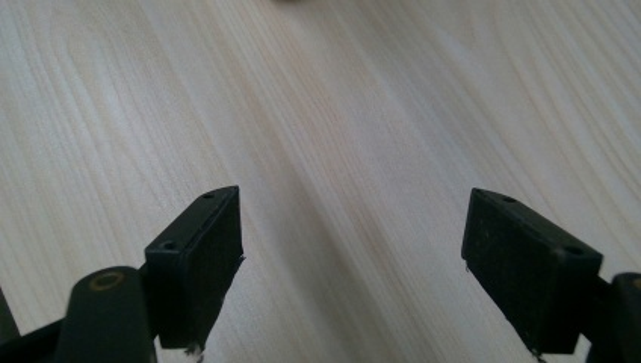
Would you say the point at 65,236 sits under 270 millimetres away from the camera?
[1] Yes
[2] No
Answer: [1]
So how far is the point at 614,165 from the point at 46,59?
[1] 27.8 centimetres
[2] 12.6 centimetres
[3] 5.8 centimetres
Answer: [1]
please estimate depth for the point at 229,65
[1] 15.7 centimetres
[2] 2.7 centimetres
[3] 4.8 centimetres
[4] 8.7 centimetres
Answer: [1]
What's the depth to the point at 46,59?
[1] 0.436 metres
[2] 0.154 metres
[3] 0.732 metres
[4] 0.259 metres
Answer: [2]
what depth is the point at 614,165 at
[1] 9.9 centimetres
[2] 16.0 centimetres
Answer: [2]
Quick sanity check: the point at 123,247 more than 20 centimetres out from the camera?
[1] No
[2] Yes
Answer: [1]
